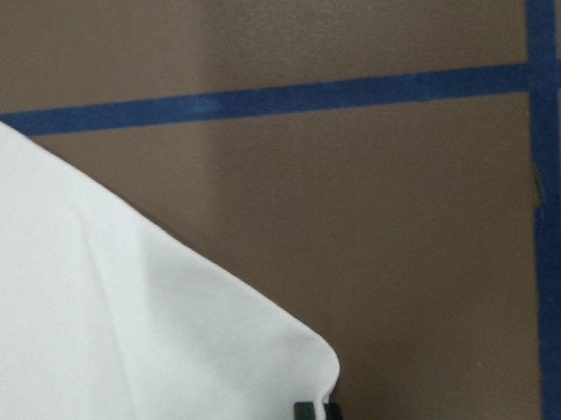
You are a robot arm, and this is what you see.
Can you estimate how far the surface at [266, 391] is from the surface at [540, 135]? No need to be exact.
My estimate is 0.14 metres.
Can you estimate how far the surface at [309, 104] is from the surface at [53, 331]? No need to be exact.
My estimate is 0.14 metres.
Can you estimate how far the surface at [373, 255] is from the surface at [152, 17]? No need to be exact.
My estimate is 0.12 metres.
Tell me if the surface at [152, 17] is nearer to the camera than 0.09 metres. True or false?
False.
Checking: how far is the surface at [373, 255] from my camera right now? No need to be exact.
0.15 metres or so.
At what distance from the camera does the surface at [53, 331] appear? No need to be exact.
It's 0.16 metres away.
